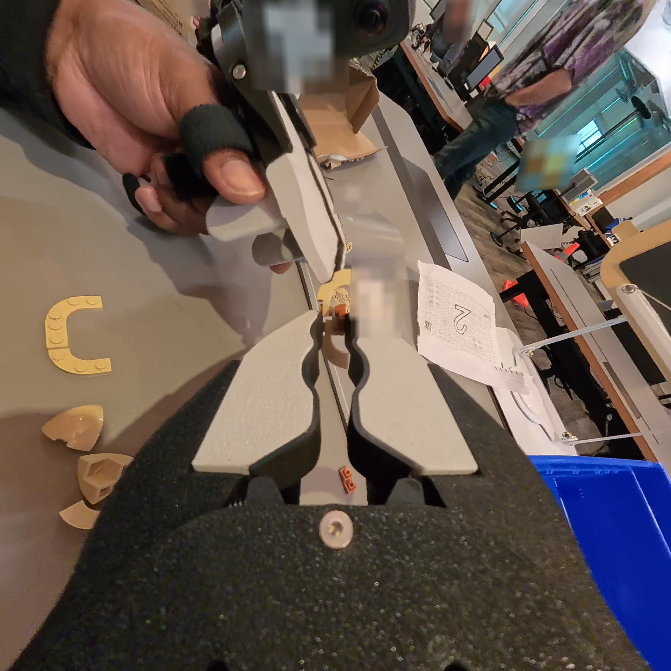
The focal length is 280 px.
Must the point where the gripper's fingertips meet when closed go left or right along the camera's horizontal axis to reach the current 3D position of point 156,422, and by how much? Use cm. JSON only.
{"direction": "left", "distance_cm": 10.1}

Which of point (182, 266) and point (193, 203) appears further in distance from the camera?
point (182, 266)

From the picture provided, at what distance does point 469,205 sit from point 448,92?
5.652 feet

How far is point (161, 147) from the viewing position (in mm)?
160

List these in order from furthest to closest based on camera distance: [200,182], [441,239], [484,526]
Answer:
[441,239] > [200,182] > [484,526]

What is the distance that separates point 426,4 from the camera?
4362 millimetres

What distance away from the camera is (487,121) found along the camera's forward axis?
70.91 inches

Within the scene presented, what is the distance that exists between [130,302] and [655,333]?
53.7cm

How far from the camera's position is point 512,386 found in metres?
0.357

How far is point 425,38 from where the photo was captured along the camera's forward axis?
103.37 inches

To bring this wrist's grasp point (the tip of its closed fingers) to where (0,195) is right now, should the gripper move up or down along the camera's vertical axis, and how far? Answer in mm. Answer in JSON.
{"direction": "up", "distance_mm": 73}

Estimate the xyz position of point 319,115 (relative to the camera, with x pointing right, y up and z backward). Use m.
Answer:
(-0.025, 0.349, -0.447)

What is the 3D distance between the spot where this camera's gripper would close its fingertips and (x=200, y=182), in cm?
10.2

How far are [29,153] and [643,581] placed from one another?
62.9cm

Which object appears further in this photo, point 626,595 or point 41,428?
point 626,595

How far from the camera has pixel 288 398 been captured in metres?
0.081

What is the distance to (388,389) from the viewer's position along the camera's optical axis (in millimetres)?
84

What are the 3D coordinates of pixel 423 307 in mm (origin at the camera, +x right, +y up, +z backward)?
(110, 35, -355)

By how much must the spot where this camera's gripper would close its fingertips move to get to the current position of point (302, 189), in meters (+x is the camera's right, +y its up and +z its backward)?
(-0.014, 0.054, 0.021)

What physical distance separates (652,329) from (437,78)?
3.063 meters

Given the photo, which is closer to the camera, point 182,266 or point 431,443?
point 431,443

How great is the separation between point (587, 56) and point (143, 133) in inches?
91.61

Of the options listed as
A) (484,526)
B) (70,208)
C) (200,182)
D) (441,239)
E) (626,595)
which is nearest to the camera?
(484,526)

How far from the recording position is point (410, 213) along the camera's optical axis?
0.484 metres

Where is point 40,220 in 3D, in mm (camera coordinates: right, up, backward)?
(-178, 69, -170)

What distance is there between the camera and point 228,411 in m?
0.076

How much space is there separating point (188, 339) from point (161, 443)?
0.445 feet
